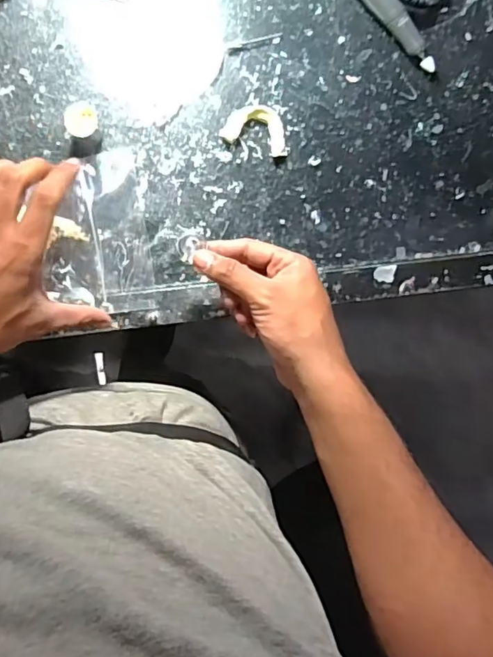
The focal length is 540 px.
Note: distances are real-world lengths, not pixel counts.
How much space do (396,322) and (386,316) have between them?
0.086ft

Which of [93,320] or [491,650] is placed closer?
[491,650]

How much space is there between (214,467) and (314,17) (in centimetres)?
39.6

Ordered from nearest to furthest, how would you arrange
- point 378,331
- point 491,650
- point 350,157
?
1. point 491,650
2. point 350,157
3. point 378,331

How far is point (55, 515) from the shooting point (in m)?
0.26

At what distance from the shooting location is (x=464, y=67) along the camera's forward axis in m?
0.49

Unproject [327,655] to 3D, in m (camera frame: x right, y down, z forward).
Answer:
(0.038, 0.155, 0.274)

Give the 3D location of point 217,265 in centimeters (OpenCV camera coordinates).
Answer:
(-2.2, -4.8, 40.5)

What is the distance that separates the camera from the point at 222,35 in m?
0.46

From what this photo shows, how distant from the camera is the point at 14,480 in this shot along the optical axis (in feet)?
0.92

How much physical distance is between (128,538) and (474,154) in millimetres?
452

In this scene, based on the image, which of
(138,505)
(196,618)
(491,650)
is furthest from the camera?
(491,650)

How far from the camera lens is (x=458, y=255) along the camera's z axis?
20.44 inches

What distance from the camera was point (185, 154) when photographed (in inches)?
18.29

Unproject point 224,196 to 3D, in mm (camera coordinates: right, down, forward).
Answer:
(-20, -119, 475)

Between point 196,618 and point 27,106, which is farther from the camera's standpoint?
point 27,106

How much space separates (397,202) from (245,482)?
11.22 inches

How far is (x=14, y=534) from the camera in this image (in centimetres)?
24.2

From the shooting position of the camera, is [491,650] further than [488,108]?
No

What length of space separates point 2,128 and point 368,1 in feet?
1.11

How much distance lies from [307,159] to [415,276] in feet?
0.50

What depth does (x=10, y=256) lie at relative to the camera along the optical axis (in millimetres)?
353

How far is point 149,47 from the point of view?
1.475 ft
